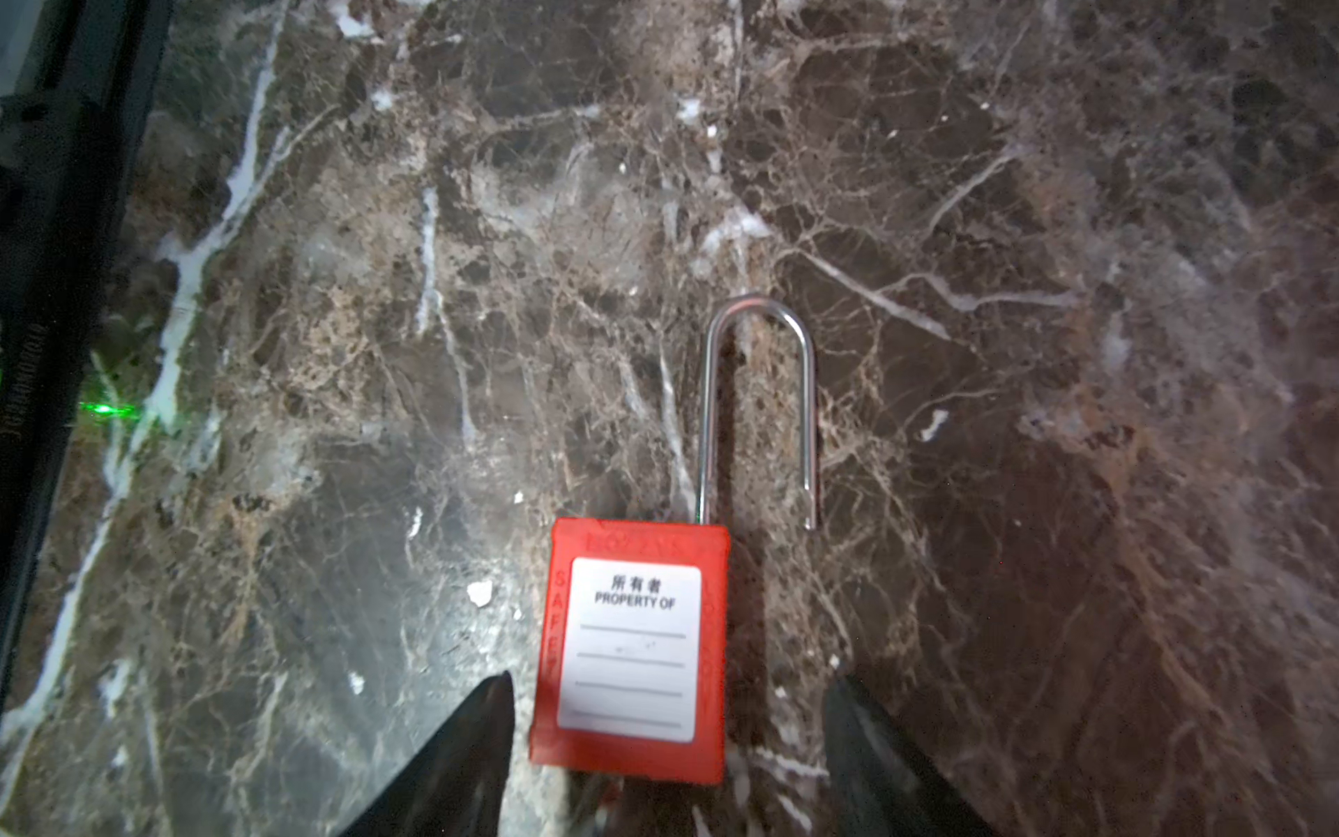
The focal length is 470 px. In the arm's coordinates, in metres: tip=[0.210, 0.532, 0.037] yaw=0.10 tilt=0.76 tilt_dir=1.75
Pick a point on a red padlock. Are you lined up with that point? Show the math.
Red padlock: pixel (628, 653)
Where the gripper would land if lowered vertically: (658, 700)
Offset right in the image ~ -0.005 m
Offset up in the image ~ 0.008 m
Image right, in the arm's axes = (cos(yaw), sin(yaw)) = (cos(0.10), sin(0.10)) = (0.995, 0.100)
Image up, in the arm's axes = (-sin(yaw), cos(yaw)) = (-0.100, 0.995)
Move = offset right * image right + offset up * image up = -0.005 * (0.995, 0.100) + 0.008 * (-0.100, 0.995) = (-0.006, 0.007) m
Target = tip + move = (0.210, 0.532) + (-0.006, 0.007) = (0.204, 0.539) m
Distance to move = sqrt((-0.006)**2 + 0.007**2) = 0.009 m
Lined up (within 0.02 m)? 0.009 < 0.02, so yes
